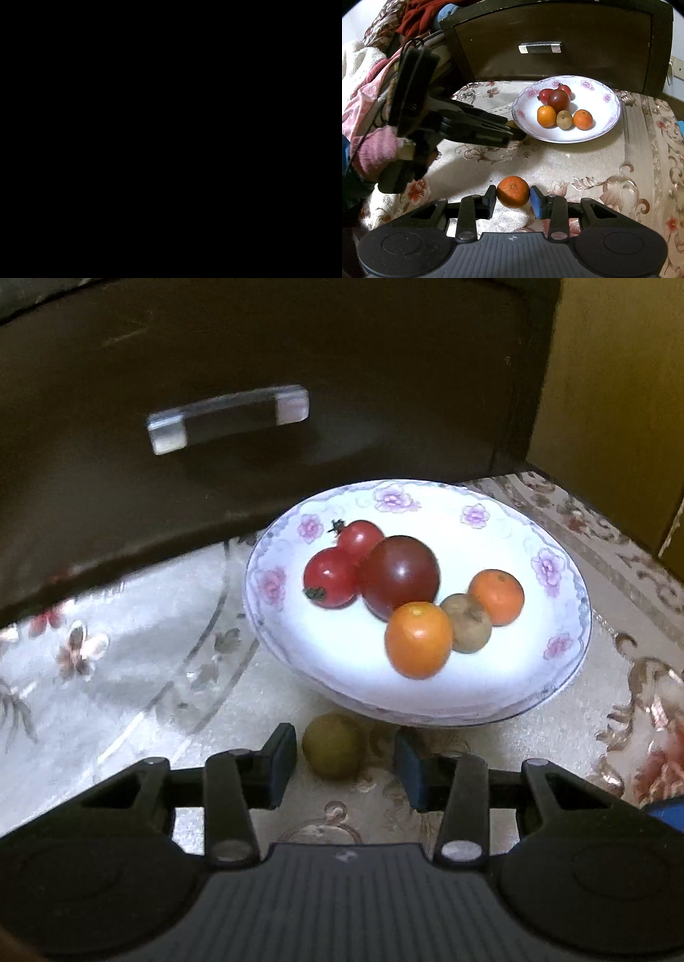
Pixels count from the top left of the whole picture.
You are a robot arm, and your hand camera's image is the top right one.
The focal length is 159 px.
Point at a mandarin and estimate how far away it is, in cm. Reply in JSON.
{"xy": [513, 191], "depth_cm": 13.1}
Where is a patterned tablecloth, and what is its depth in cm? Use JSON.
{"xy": [598, 167], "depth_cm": 19.0}
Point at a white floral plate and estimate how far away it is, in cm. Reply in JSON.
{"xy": [607, 115], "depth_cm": 21.8}
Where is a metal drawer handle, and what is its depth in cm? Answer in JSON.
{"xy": [540, 47], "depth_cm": 26.7}
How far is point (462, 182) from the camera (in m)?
0.234
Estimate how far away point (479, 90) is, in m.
0.398
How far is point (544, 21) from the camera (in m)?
0.228
